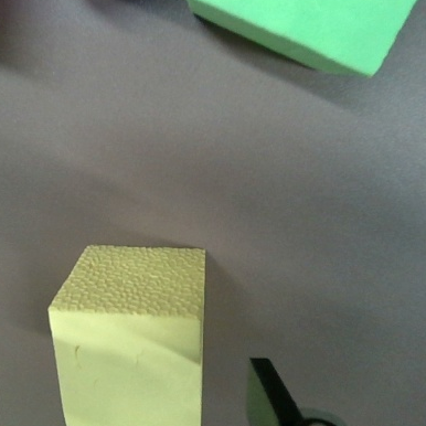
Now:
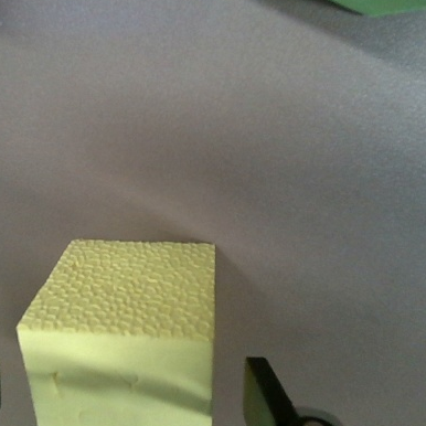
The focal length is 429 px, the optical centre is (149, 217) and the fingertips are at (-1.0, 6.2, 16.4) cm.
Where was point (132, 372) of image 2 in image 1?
[137, 345]
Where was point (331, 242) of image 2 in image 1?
[301, 248]
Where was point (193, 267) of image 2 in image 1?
[187, 266]
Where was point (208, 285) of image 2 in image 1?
[198, 279]
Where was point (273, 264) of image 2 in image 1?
[253, 266]
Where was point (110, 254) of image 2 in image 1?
[120, 256]
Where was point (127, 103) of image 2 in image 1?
[135, 135]
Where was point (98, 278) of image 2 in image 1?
[110, 274]
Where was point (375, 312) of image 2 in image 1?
[339, 308]
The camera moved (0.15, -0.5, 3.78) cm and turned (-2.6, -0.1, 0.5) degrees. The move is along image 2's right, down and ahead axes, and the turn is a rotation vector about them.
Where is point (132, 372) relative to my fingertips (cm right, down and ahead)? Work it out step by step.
In image 1: (137, 345)
Lens distortion: small
Without the rotation = (137, 345) rotated by (2.6, 0.1, -0.5) degrees = (139, 324)
Shift in y = 324 - 372 = -48 px
Pixels from centre = 324 - 217 = 107 px
Depth = (focal length * move down - pixels from centre * move ahead) / shift = (429 * (-0.5) - 107 * 3.78) / (-48) = (-214.5 - 404.46) / (-48) = -618.96 / (-48) = 12.9 cm
Right of the camera = (x - centre x) * depth / focal length = (132 - 149) * 12.9 / 429 = -0.5 cm
Down from the camera = (y - centre y) * depth / focal length = (372 - 217) * 12.9 / 429 = 4.7 cm
From the fingertips = (right, down, depth) - fingertips = (-0.5, 4.7, 12.9) - (-1.0, 6.2, 16.4) = (0.5, -1.5, -3.5) cm
Would closing now pinch that exact spot? no
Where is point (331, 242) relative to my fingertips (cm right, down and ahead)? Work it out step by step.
In image 1: (301, 248)
Lens distortion: small
Without the rotation = (301, 248) rotated by (2.6, 0.1, -0.5) degrees = (302, 227)
Shift in x = 302 - 331 = -29 px
Pixels from centre = 302 - 149 = 153 px
Depth = (focal length * move right - pixels from centre * move ahead) / shift = (429 * 0.15 - 153 * 3.78) / (-29) = (64.35 - 578.34) / (-29) = -513.99 / (-29) = 17.7 cm
Right of the camera = (x - centre x) * depth / focal length = (331 - 149) * 17.7 / 429 = 7.5 cm
Down from the camera = (y - centre y) * depth / focal length = (242 - 217) * 17.7 / 429 = 1.0 cm
From the fingertips = (right, down, depth) - fingertips = (7.5, 1.0, 17.7) - (-1.0, 6.2, 16.4) = (8.5, -5.2, 1.3) cm
Would closing now pinch that exact spot? no
